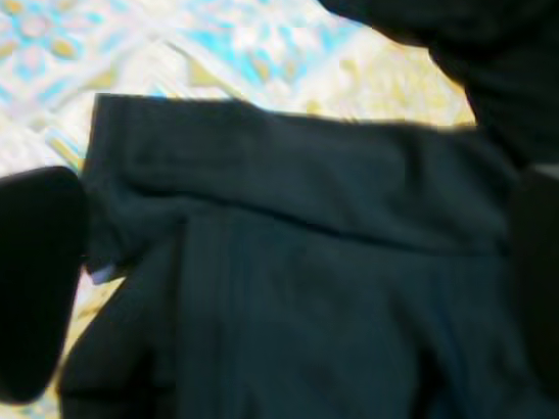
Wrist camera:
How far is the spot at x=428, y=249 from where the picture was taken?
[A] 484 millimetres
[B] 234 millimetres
B
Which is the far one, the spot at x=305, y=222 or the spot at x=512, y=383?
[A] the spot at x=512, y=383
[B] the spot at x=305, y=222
B
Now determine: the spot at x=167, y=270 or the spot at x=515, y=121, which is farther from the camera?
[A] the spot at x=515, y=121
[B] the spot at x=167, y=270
A
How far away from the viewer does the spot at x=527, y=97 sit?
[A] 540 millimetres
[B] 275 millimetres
B
